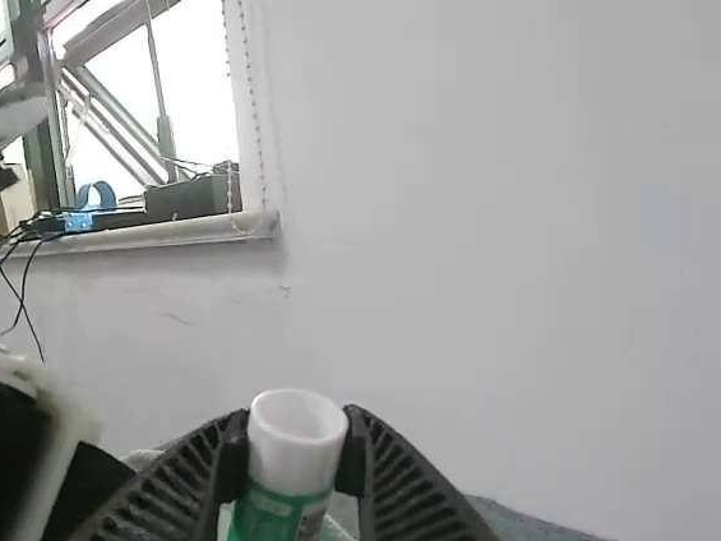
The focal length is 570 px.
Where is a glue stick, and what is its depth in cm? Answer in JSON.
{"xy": [276, 512], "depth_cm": 12.0}
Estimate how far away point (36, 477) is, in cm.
12.6
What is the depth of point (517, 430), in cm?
50.4
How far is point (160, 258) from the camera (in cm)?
88.0
